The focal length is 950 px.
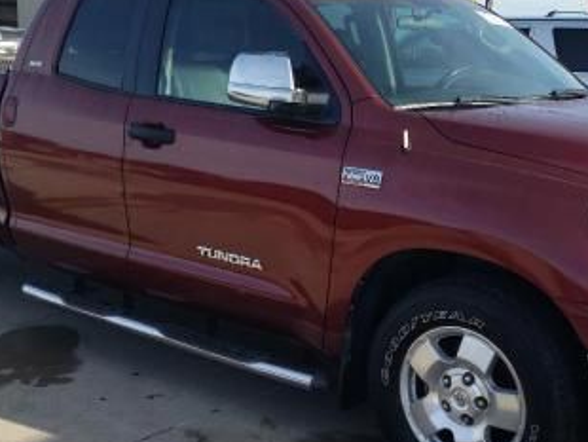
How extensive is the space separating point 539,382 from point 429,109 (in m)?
1.11

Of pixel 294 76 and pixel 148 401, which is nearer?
pixel 294 76

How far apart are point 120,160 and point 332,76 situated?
1211 mm

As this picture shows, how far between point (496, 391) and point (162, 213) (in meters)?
1.72

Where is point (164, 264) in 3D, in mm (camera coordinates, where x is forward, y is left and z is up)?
(4280, 577, -195)

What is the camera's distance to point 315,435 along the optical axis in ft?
13.4

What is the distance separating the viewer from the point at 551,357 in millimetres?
3086

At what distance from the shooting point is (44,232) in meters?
4.90

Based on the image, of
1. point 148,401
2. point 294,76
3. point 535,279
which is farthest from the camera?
point 148,401

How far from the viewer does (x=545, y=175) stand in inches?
121

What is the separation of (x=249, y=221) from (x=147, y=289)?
836 millimetres

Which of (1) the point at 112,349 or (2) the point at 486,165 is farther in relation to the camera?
(1) the point at 112,349

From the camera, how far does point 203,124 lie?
402cm

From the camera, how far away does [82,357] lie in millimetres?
5004

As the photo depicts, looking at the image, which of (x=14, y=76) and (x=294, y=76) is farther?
(x=14, y=76)

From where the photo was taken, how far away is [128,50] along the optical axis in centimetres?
446

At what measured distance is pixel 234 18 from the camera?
13.6ft

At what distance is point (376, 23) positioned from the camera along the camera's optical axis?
4.04 m

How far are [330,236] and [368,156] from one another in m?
0.35

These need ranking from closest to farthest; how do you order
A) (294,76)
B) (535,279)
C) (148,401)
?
1. (535,279)
2. (294,76)
3. (148,401)

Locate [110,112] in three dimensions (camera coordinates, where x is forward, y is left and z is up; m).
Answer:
(4.42, 0.84, 0.50)

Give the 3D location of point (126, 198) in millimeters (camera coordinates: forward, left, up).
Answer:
(4379, 761, 104)

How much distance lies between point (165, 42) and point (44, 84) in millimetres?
838
